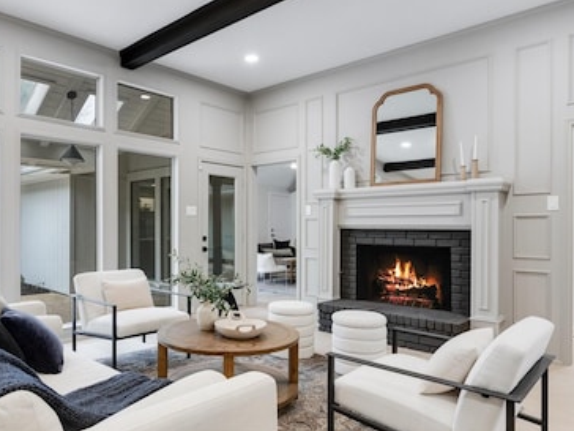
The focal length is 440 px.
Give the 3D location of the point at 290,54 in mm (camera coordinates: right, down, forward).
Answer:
(15, -1831, 5025)

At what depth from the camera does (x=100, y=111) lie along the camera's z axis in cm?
461

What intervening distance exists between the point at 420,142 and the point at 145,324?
3.42 m

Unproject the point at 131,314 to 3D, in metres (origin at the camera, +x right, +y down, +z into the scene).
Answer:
(-1.30, 0.82, 3.48)

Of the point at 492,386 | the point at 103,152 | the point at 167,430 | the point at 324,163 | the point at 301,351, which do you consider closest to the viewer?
the point at 167,430

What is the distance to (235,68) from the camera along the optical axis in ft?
17.7

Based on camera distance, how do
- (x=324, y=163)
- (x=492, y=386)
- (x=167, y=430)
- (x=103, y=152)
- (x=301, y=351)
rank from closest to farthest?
(x=167, y=430) < (x=492, y=386) < (x=301, y=351) < (x=103, y=152) < (x=324, y=163)

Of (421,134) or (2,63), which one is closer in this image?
(2,63)

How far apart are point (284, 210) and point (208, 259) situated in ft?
17.0

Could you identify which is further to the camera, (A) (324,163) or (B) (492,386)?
(A) (324,163)

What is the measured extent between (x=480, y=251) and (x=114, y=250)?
12.2 ft

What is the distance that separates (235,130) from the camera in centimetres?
629

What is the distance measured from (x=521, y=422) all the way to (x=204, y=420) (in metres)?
2.37

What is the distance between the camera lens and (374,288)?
208 inches

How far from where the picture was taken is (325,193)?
5238 mm

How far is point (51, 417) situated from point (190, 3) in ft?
12.0

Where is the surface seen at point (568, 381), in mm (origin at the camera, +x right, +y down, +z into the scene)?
(2143, 1284, 3670)

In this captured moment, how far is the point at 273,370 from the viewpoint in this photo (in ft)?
11.2

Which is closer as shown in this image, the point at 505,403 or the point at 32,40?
the point at 505,403

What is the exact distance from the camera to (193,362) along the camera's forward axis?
11.8ft

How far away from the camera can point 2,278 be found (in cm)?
376

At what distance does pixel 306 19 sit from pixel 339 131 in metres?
1.61

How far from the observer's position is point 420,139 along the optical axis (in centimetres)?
495
